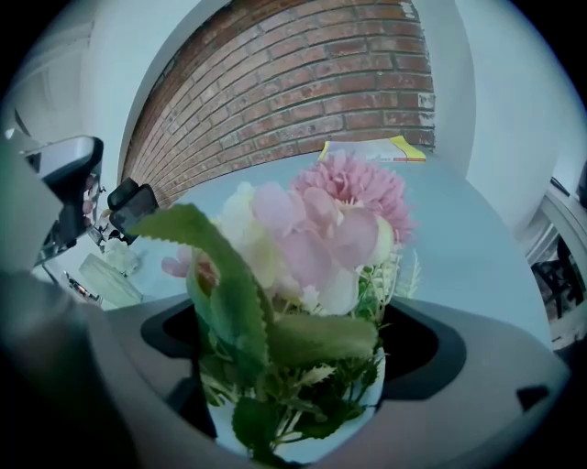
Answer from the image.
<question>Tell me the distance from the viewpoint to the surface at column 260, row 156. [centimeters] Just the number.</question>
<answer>55.2</answer>
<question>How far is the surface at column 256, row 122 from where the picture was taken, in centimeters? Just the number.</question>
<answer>45.0</answer>
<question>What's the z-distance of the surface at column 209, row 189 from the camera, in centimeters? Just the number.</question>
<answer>57.4</answer>
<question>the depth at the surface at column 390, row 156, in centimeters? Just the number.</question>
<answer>25.4</answer>
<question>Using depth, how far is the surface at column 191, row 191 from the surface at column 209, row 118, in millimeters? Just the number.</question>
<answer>442</answer>
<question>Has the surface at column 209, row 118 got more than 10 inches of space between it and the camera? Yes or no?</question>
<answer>yes</answer>
